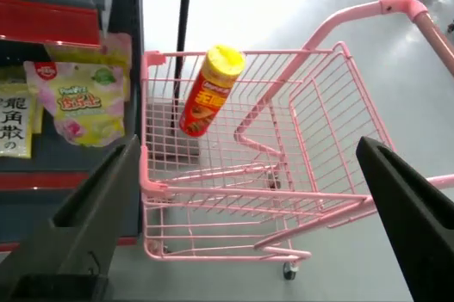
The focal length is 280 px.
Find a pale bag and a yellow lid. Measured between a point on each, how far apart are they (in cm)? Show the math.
Pale bag: pixel (80, 98), depth ~ 55.8 cm
Yellow lid: pixel (225, 60), depth ~ 47.7 cm
Gap in the image plane ~ 29.1 cm
Depth gap = 55.8 - 47.7 = 8.1 cm
Distance = sqrt(gap in the image plane**2 + depth gap**2) = sqrt(29.1**2 + 8.1**2) = 30.2 cm
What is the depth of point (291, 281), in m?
1.151
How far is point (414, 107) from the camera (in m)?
1.948
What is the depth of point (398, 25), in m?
2.420
